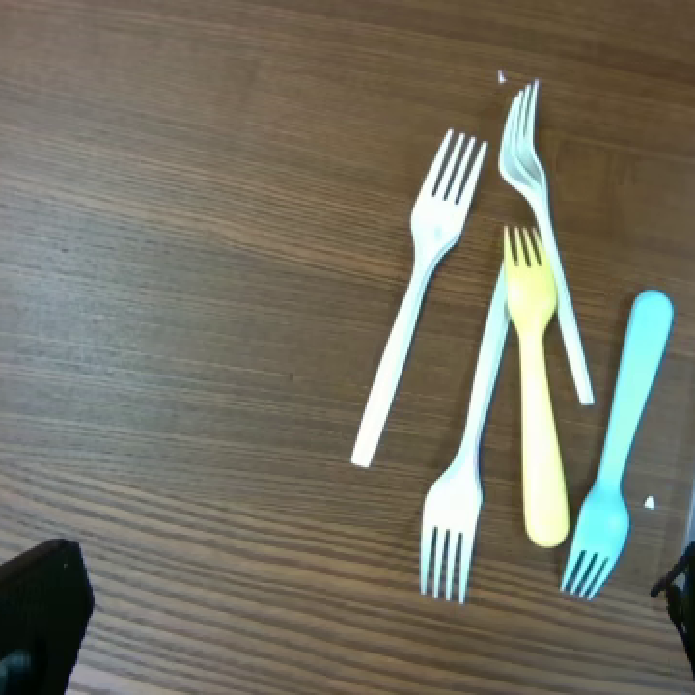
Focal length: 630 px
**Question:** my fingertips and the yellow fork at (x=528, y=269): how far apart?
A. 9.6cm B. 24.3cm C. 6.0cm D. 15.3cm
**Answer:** B. 24.3cm

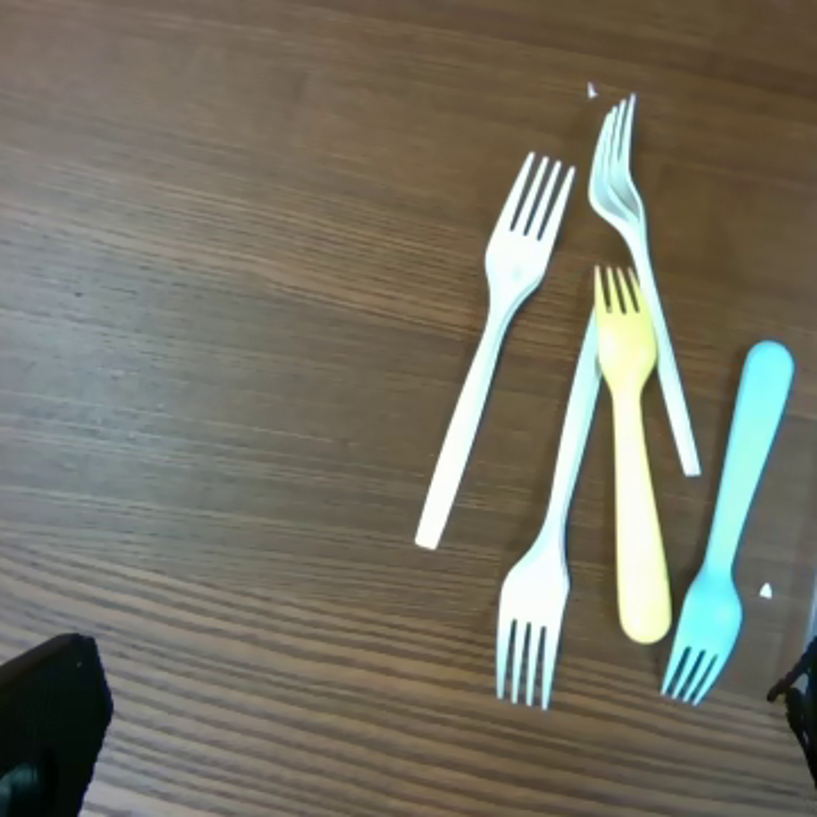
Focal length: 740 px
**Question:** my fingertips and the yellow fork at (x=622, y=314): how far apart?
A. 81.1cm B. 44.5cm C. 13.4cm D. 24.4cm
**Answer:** D. 24.4cm

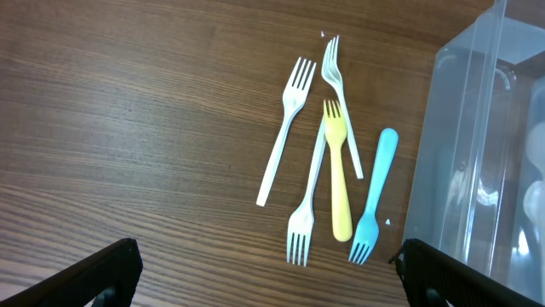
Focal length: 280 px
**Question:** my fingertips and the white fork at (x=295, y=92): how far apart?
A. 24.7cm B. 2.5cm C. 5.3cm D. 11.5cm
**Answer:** A. 24.7cm

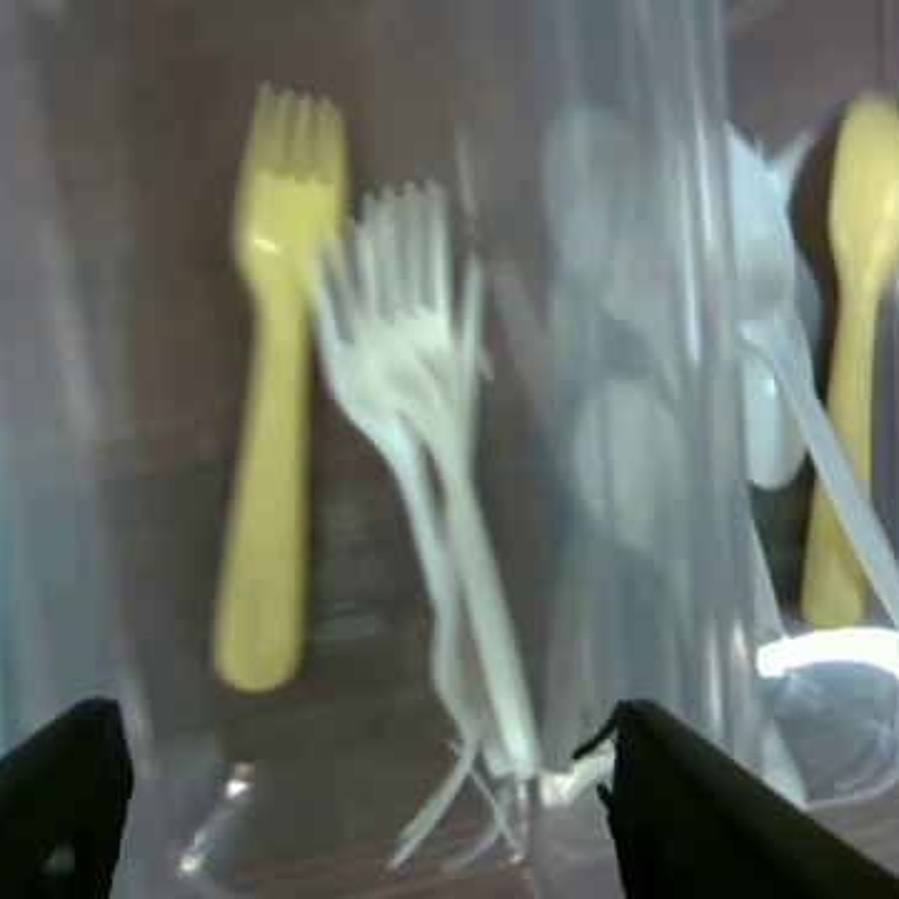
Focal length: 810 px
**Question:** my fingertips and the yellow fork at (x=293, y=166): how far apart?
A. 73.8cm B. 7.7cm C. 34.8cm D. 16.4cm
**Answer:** D. 16.4cm

